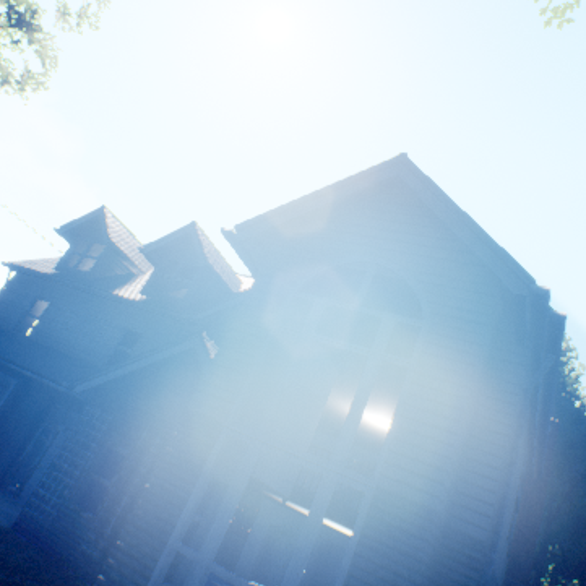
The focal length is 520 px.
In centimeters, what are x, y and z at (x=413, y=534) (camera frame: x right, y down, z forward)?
(150, 296, 669)

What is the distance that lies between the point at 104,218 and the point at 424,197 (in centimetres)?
1639

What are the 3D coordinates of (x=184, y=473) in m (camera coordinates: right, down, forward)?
(-1.62, 2.68, 8.15)

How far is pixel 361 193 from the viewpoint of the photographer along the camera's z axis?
9.55m

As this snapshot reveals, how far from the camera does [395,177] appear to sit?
9132 mm

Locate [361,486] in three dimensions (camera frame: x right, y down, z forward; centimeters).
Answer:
(93, 255, 717)

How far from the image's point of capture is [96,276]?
69.6 feet

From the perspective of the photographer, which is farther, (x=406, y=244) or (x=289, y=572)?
(x=406, y=244)

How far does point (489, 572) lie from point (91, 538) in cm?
866

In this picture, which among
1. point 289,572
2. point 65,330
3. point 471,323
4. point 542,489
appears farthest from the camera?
point 65,330

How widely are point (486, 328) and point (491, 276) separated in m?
0.90

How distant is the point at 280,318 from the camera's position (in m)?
8.98

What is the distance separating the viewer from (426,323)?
8012 millimetres

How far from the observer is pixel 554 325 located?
797 centimetres

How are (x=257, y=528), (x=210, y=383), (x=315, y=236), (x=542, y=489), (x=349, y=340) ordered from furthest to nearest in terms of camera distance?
(x=257, y=528), (x=542, y=489), (x=349, y=340), (x=315, y=236), (x=210, y=383)

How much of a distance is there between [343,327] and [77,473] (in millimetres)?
7421

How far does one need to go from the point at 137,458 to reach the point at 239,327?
18.5 ft

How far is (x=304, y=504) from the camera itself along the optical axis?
13529mm

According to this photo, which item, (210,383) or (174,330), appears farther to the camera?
(174,330)

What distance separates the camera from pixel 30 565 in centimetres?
1070

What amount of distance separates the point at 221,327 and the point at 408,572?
37.6 ft

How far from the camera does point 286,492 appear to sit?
13546 millimetres

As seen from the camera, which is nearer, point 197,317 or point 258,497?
point 197,317
